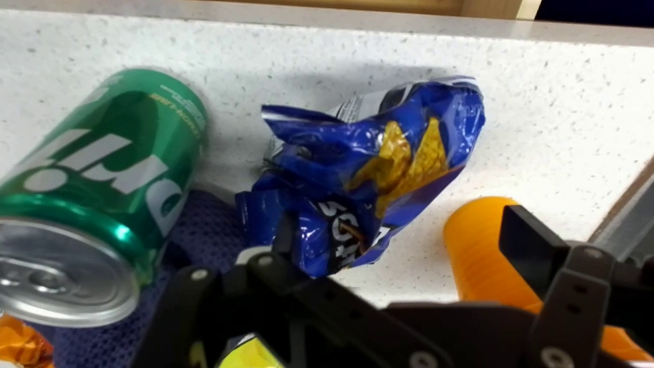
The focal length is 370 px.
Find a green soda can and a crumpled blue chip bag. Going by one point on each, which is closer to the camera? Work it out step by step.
Green soda can: pixel (112, 154), depth: about 13.2 cm
Crumpled blue chip bag: pixel (358, 163), depth: about 16.1 cm
Compare the depths: 13.2 < 16.1
Answer: green soda can
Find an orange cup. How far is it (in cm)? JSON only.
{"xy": [475, 234], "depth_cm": 23.6}
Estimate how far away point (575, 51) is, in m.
0.19
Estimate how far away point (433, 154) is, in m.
0.17
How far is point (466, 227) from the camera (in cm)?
24.6
